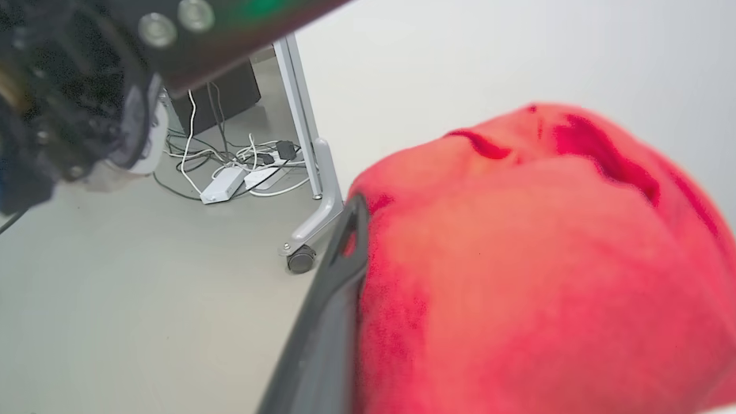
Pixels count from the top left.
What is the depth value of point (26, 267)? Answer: 109 centimeters
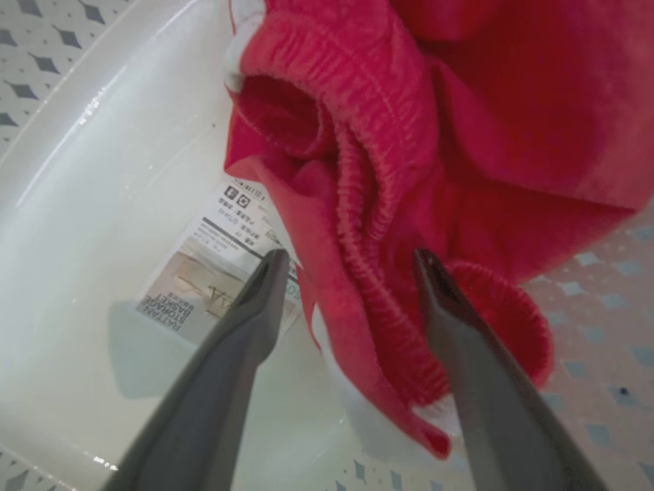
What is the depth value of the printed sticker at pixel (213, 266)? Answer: 16 centimeters
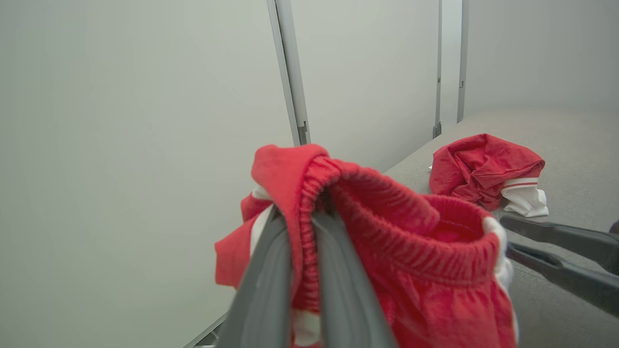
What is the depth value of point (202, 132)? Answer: 54 centimeters
